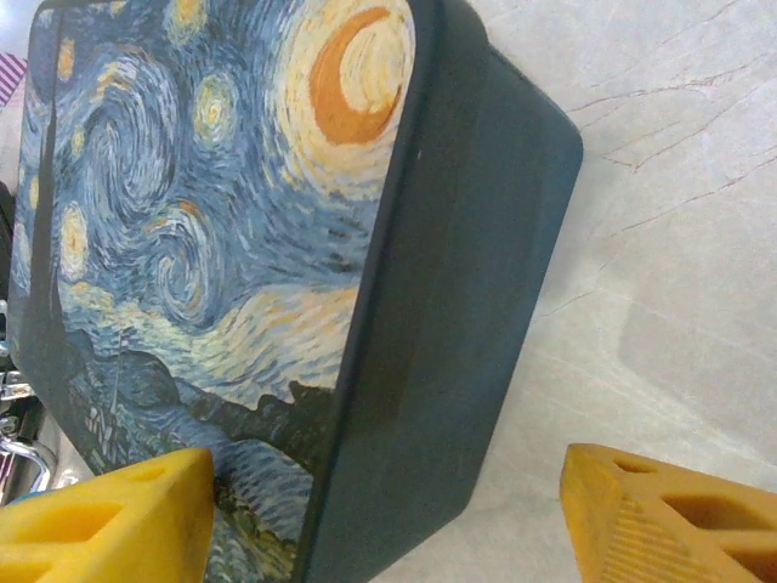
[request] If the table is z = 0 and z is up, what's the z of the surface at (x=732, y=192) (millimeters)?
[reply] ~0 mm
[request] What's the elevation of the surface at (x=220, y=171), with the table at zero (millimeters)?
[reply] ~73 mm
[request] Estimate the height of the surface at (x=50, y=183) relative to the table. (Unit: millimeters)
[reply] ~74 mm
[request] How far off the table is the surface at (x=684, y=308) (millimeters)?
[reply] ~0 mm
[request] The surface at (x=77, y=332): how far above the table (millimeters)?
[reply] ~73 mm
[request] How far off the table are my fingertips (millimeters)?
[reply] ~54 mm
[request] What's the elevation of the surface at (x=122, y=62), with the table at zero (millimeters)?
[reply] ~74 mm
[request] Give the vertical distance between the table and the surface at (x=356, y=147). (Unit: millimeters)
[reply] ~74 mm
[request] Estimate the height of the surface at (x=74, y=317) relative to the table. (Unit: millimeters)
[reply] ~73 mm
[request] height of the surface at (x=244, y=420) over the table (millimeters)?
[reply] ~74 mm
